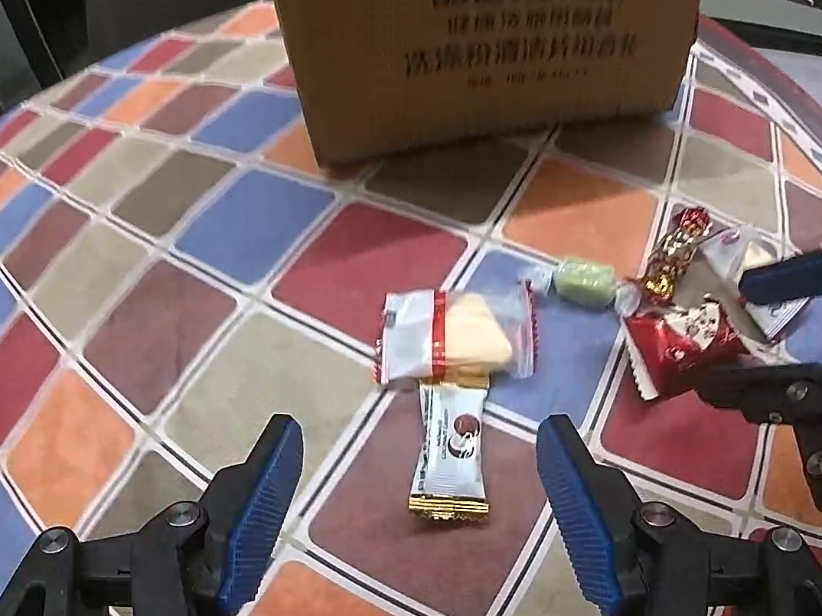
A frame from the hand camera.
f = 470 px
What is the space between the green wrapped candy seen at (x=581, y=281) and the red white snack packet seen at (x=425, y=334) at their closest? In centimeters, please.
1.2
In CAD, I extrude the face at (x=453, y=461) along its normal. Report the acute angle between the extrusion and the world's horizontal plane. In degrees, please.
83
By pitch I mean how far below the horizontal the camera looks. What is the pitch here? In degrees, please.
56
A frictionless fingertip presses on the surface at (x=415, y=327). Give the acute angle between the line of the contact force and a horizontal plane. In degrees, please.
69
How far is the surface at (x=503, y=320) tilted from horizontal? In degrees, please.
11
